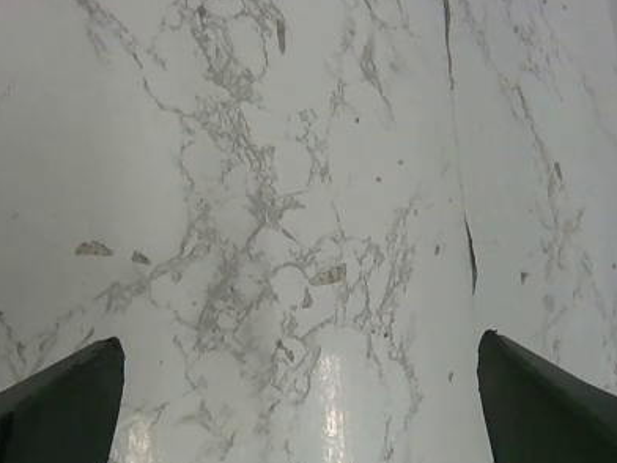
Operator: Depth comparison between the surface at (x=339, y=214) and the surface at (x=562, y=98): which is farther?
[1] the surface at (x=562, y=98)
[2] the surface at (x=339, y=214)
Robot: [1]
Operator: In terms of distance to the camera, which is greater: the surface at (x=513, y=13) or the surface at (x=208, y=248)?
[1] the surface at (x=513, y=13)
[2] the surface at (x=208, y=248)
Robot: [1]
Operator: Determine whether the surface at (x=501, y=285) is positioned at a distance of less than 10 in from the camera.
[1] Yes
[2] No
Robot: [2]
